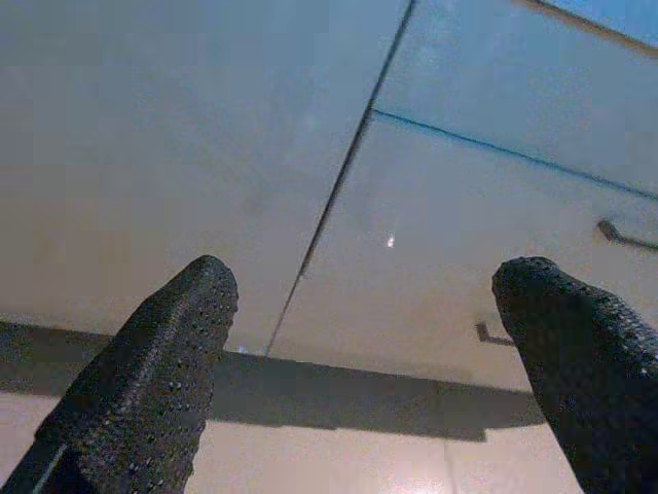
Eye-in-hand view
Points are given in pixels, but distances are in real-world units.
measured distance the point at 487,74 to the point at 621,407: 361 millimeters
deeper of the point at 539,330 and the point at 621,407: the point at 539,330
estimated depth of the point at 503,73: 363 millimeters
